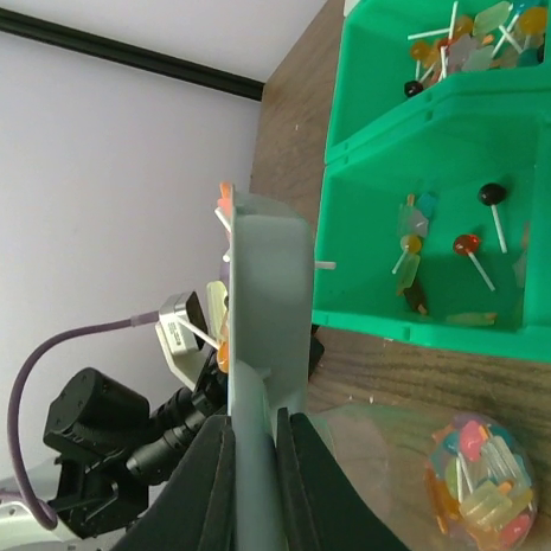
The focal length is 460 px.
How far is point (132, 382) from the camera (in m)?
0.844
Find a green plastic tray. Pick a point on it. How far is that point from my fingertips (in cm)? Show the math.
Where the fingertips would meet: at (256, 439), depth: about 9.5 cm
Green plastic tray: at (548, 145), depth: about 20.6 cm
Ahead = object depth - fingertip depth = 20.6 - 9.5 = 11.1 cm
Right of the fingertips: about 13.3 cm
Down from the fingertips: about -9.2 cm
Straight-line distance = sqrt(ahead^2 + right^2 + down^2) = sqrt(11.1^2 + 13.3^2 + (-9.2)^2) = 19.6 cm
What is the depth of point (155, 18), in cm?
77.3
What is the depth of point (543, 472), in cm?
23.1
